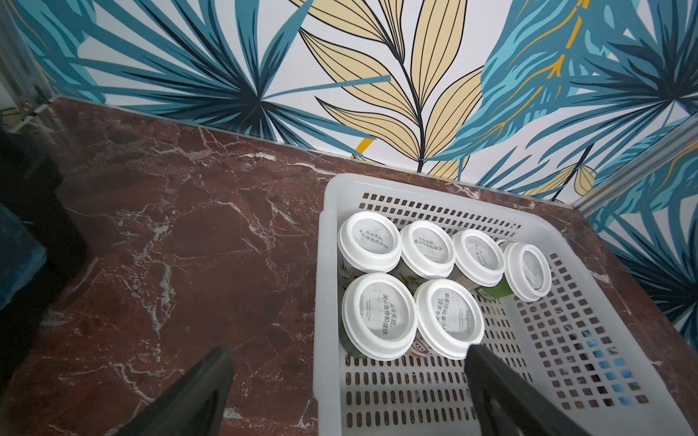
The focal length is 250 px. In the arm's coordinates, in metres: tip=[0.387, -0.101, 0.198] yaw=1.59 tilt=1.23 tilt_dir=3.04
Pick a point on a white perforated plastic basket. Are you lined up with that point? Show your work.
White perforated plastic basket: pixel (563, 339)
Going straight down, the gripper lands at: (280, 412)
Gap right in the picture ≈ 0.340 m
Gap up in the picture ≈ 0.075 m
Picture right, in the arm's axes = (cos(yaw), sin(yaw)) = (cos(1.59), sin(1.59)) = (-0.019, 1.000)
Picture up, in the arm's axes = (-sin(yaw), cos(yaw)) = (-1.000, -0.019)
Move = gap right * picture right + gap up * picture up = 0.340 * (-0.019, 1.000) + 0.075 * (-1.000, -0.019) = (-0.081, 0.339) m
Target = tip + move = (0.387, -0.101) + (-0.081, 0.339) = (0.306, 0.238) m
Length of the move = sqrt((-0.081)^2 + 0.339^2) = 0.349 m
Lined up (within 0.02 m)? 0.349 >= 0.02, so no
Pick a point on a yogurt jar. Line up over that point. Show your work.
Yogurt jar: pixel (379, 307)
Going straight down, the gripper lands at: (280, 412)
Gap right in the picture ≈ 0.068 m
Gap up in the picture ≈ 0.069 m
Picture right, in the arm's axes = (cos(yaw), sin(yaw)) = (cos(1.59), sin(1.59)) = (-0.019, 1.000)
Picture up, in the arm's axes = (-sin(yaw), cos(yaw)) = (-1.000, -0.019)
Move = gap right * picture right + gap up * picture up = 0.068 * (-0.019, 1.000) + 0.069 * (-1.000, -0.019) = (-0.070, 0.067) m
Target = tip + move = (0.387, -0.101) + (-0.070, 0.067) = (0.317, -0.034) m
Length of the move = sqrt((-0.070)^2 + 0.067^2) = 0.097 m
Lined up before the move (within 0.02 m)? 0.097 >= 0.02, so no
